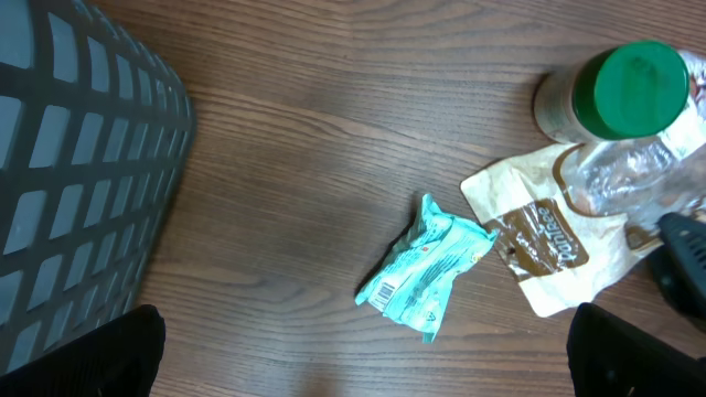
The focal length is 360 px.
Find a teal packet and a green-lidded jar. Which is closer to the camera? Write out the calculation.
Teal packet: at (447, 243), depth ~ 30.7 cm
Green-lidded jar: at (613, 99), depth ~ 24.3 cm
Depths: 24.3 < 30.7
Answer: green-lidded jar
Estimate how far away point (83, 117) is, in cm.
15.4
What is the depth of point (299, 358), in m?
0.352
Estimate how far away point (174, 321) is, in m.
0.347
